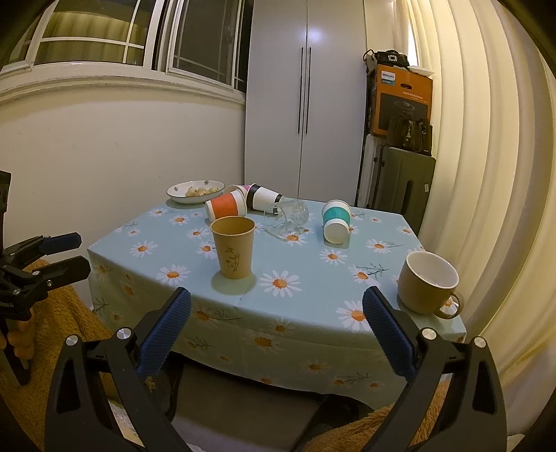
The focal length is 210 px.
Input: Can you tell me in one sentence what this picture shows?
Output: Black gripper fingers reach toward a table with a floral cloth holding several cups, a mug and a bowl, in a room with a tall grey cabinet, pale curtains and stacked cases.
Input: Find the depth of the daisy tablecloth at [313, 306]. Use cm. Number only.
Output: 29.3
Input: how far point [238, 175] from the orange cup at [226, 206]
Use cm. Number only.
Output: 144.1
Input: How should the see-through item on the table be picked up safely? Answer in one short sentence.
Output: Grip it gently but securely, since it looks like glass and could break if squeezed or dropped.
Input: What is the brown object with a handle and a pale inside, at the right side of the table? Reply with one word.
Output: Mug
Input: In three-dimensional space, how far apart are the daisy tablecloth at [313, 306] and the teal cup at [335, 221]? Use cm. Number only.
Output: 20.7
